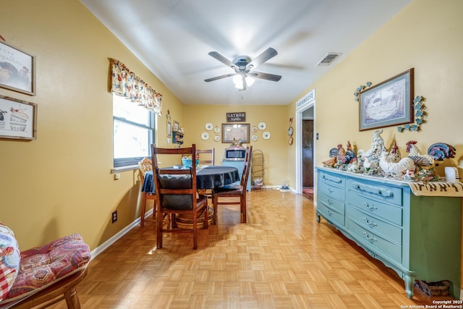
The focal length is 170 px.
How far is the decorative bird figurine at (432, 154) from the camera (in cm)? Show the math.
Edges: (406, 151), (455, 154)
Actual size ≈ 36.6 cm
Size in the image = √((455 - 406)² + (154 - 151)²) = 49 px
Distance from the camera = focal length × actual size / size in the image = 170 × 36.6 / 49 = 127.0 cm
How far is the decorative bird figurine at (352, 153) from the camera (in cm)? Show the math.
Edges: (349, 140), (349, 163)
Actual size ≈ 28.5 cm
Size in the image = 163 - 140 = 23 px
Distance from the camera = focal length × actual size / size in the image = 170 × 28.5 / 23 = 210.7 cm
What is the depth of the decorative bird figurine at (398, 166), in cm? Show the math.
Edges: (379, 161), (415, 169)
Actual size ≈ 29.9 cm
Size in the image = √((415 - 379)² + (169 - 161)²) = 37 px
Distance from the camera = focal length × actual size / size in the image = 170 × 29.9 / 37 = 137.4 cm
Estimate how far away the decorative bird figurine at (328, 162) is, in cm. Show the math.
Edges: (322, 164), (336, 157)
Actual size ≈ 21.8 cm
Size in the image = √((336 - 322)² + (164 - 157)²) = 16 px
Distance from the camera = focal length × actual size / size in the image = 170 × 21.8 / 16 = 231.6 cm
